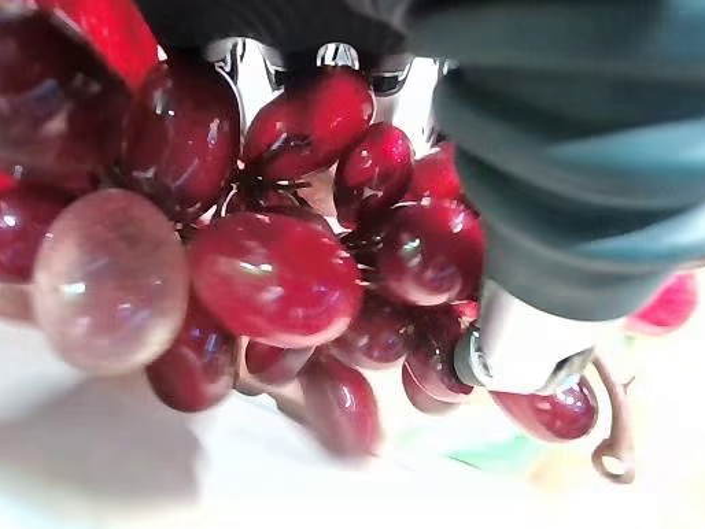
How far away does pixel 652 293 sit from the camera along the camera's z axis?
0.064m

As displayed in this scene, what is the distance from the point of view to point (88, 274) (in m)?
0.074

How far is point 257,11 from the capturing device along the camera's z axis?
0.072 meters

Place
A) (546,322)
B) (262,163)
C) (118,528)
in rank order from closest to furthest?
(546,322), (262,163), (118,528)

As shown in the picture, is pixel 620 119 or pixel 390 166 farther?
pixel 390 166

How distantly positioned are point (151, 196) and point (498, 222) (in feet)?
0.207

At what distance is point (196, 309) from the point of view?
8.8cm

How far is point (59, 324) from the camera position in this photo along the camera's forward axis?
0.075 meters

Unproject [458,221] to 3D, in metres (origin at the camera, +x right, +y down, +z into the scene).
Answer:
(0.021, -0.008, 0.085)

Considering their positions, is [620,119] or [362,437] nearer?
[620,119]

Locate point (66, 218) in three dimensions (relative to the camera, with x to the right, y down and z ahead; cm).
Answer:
(-5.1, -0.8, 7.6)

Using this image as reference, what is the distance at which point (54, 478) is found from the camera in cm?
12.2

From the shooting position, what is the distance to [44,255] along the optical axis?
7.5 cm

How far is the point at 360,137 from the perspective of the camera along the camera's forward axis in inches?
3.77

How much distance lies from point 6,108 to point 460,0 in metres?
0.078

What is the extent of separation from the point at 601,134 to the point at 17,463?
0.533 ft

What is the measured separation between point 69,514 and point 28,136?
105 millimetres
